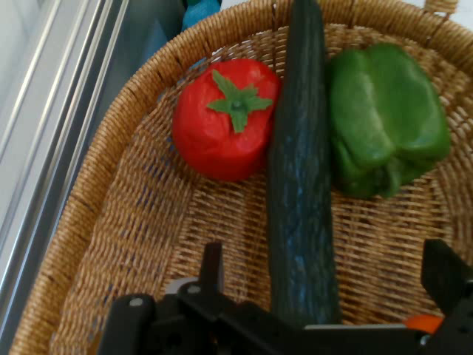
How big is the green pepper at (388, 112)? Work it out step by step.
Physical span ≈ 9.0 cm
Opposite edges: (384, 43), (393, 195)
Span in pixels = √((393 − 384)² + (195 − 43)²) = 152 px
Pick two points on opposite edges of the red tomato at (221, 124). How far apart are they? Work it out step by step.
Physical span ≈ 7.3 cm
Opposite edges: (210, 177), (235, 59)
Span in pixels = √((235 − 210)² + (177 − 59)²) = 121 px
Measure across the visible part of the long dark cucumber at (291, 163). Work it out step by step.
Physical span ≈ 3.2 cm
Opposite edges: (268, 165), (329, 161)
Span in pixels = √((329 − 268)² + (165 − 161)²) = 61 px
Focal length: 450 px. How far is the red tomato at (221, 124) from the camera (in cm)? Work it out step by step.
Depth = focal length × physical span / span in pixels = 450 × 7.3 / 121 = 27.1 cm
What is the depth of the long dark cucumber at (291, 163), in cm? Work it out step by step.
Depth = focal length × physical span / span in pixels = 450 × 3.2 / 61 = 23.6 cm
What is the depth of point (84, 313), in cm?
26.3
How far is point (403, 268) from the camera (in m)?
0.28
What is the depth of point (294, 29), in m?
0.26
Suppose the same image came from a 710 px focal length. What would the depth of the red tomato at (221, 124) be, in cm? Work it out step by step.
Depth = focal length × physical span / span in pixels = 710 × 7.3 / 121 = 42.8 cm
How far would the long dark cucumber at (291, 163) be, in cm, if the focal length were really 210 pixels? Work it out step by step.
Depth = focal length × physical span / span in pixels = 210 × 3.2 / 61 = 11.0 cm
